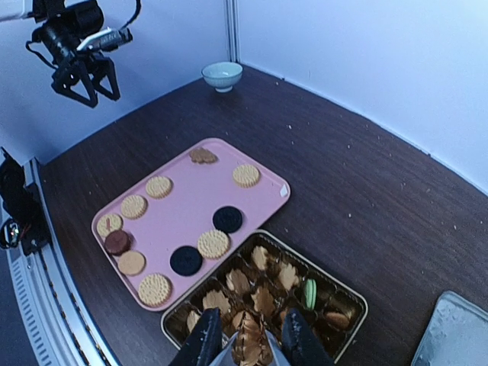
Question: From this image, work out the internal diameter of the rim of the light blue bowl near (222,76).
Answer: Approximately 4 in

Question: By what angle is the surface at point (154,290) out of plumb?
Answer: Approximately 88°

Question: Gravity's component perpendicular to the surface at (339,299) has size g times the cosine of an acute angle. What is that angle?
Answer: Approximately 24°

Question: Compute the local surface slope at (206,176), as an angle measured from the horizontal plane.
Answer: Approximately 0°

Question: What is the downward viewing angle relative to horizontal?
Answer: Approximately 49°

